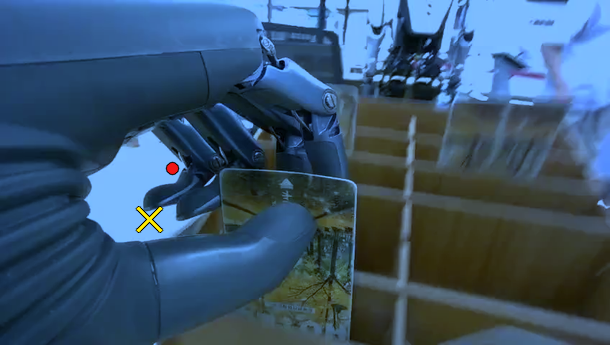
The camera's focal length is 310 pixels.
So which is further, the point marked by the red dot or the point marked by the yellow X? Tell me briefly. The point marked by the red dot, I'd say.
